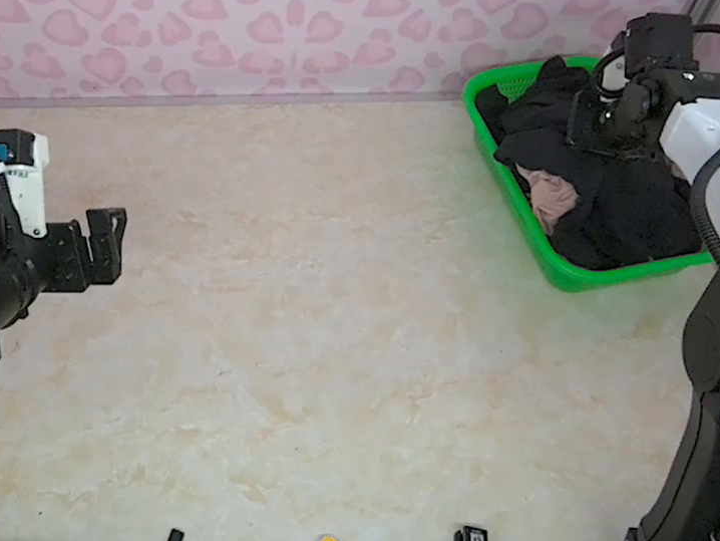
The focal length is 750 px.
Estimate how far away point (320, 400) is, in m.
0.913
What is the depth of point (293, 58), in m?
1.209
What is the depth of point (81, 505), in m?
0.837
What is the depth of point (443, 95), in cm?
126.3
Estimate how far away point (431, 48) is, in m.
1.195
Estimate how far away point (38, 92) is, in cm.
126.0
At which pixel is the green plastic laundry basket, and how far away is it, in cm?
(510, 81), 114.3 cm
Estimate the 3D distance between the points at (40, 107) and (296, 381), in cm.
62.5
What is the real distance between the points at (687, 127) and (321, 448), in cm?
51.8
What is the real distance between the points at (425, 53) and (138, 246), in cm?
54.7
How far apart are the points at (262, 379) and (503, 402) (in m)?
0.293
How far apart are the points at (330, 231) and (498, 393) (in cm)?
30.6
